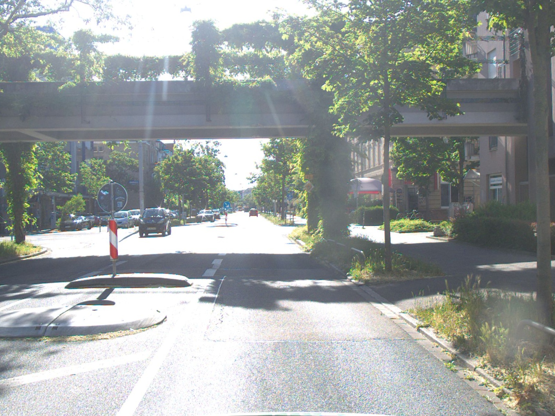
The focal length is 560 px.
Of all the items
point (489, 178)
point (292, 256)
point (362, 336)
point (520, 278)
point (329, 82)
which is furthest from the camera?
point (489, 178)

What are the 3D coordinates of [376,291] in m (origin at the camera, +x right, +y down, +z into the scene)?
(1.86, 1.48, 10.49)

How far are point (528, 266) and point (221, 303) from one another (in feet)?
22.8

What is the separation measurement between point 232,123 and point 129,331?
1622cm

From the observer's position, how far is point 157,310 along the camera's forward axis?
7836 mm

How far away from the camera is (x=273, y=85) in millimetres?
21906

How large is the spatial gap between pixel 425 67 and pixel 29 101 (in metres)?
15.7

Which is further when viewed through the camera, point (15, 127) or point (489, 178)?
point (489, 178)

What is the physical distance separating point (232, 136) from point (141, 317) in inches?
757

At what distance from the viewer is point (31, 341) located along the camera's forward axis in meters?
6.41

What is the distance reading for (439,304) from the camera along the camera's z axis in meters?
7.52

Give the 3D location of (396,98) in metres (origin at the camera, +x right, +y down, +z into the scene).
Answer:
(2.62, -2.29, 12.26)

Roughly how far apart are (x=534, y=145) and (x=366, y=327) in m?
17.7

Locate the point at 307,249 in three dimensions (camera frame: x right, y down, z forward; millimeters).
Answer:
(1095, 1438, 20347)

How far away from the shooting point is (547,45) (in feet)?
19.5

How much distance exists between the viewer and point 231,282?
11789 mm

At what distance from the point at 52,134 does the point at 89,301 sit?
687 inches

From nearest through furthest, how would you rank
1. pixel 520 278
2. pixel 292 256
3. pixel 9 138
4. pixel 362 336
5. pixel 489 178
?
pixel 362 336
pixel 520 278
pixel 292 256
pixel 9 138
pixel 489 178

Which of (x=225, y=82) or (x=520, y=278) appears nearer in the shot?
(x=520, y=278)

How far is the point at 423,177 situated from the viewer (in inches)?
1770

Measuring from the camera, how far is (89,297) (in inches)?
386

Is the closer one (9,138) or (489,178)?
(9,138)

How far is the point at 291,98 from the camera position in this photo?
850 inches
